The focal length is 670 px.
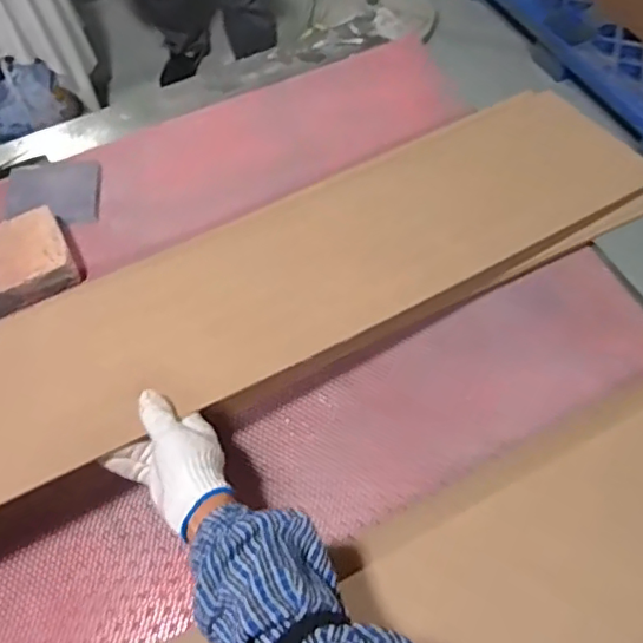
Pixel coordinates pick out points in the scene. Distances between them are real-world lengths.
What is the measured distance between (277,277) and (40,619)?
415mm

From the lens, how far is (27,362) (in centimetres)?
65.6

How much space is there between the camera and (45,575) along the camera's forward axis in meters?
0.65

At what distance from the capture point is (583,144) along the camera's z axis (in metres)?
0.87

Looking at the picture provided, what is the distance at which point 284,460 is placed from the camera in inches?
28.06

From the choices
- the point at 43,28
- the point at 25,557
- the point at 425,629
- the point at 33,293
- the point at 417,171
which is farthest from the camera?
the point at 43,28

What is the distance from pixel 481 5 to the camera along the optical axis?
213.6 cm

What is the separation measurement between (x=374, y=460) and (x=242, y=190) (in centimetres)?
40.4

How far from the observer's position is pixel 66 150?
956mm

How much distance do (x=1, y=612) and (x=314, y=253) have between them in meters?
0.49

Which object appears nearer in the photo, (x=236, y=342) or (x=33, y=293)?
(x=236, y=342)

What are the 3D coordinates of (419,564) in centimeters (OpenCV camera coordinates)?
(9.0, 22.6, 62.2)

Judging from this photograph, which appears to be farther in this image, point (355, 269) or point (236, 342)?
point (355, 269)

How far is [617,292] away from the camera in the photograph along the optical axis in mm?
804

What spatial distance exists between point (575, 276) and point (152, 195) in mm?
543

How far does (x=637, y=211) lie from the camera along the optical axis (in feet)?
2.67

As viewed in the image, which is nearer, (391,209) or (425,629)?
(425,629)

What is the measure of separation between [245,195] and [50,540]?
0.48 meters

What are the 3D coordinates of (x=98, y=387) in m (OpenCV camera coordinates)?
(-0.213, 0.063, 0.626)

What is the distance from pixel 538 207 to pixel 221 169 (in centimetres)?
41.0

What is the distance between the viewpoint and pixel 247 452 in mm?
713

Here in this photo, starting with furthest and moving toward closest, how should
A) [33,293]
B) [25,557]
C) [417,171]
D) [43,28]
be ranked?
[43,28] > [417,171] > [33,293] > [25,557]

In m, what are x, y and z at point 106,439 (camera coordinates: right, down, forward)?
(-0.195, 0.107, 0.595)
